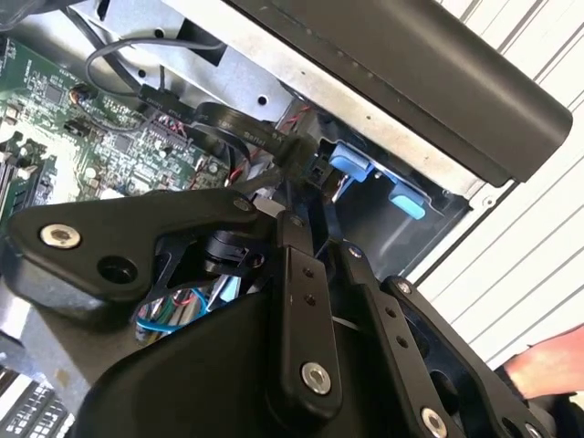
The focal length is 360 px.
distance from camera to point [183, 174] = 0.30 m
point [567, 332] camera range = 0.54 m
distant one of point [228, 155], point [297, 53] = point [228, 155]
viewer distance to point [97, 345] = 0.07 m
